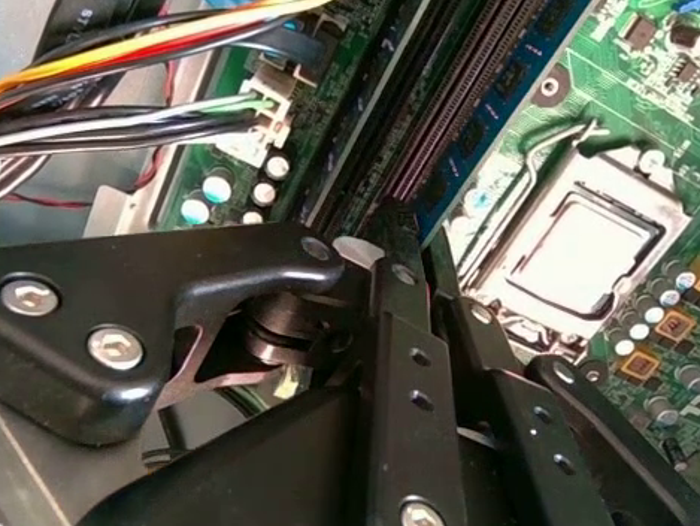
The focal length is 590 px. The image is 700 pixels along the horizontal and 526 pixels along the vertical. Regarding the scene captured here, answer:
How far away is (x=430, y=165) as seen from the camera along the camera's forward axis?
16.5 cm

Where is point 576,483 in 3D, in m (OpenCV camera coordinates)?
(0.033, 0.032, 0.083)

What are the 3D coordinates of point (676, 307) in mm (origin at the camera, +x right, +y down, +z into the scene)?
(107, 14, 190)

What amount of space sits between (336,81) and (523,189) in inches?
2.46

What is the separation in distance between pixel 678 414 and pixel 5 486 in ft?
0.70

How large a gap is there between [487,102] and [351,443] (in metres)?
0.10

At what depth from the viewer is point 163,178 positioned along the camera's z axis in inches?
7.05

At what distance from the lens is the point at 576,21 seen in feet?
0.43

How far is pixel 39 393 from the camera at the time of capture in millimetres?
68

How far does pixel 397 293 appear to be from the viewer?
0.12m

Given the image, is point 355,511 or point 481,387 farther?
point 481,387

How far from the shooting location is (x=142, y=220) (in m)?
0.19

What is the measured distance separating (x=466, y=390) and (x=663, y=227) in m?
0.10

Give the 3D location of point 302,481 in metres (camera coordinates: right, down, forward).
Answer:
(-0.006, 0.027, 0.073)

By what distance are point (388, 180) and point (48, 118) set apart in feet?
0.29

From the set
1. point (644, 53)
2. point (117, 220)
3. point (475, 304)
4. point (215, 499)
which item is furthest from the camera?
point (117, 220)

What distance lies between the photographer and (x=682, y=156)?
0.559 ft

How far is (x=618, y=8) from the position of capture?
15.1 centimetres

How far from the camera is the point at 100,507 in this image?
6.1cm

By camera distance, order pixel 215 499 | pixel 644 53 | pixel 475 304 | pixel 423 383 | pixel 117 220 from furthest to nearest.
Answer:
pixel 117 220 → pixel 644 53 → pixel 475 304 → pixel 423 383 → pixel 215 499

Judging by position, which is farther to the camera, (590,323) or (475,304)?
(590,323)

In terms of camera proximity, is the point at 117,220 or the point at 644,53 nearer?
the point at 644,53

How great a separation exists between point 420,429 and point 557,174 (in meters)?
0.11
